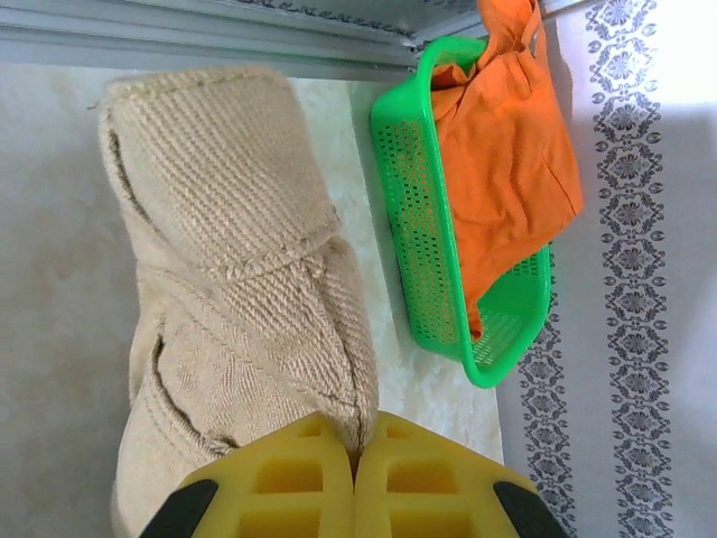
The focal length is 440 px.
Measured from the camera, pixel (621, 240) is 57.0 cm away.
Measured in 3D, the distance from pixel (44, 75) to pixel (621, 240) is 62.3 cm.
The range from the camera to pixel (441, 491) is 7.1 cm.
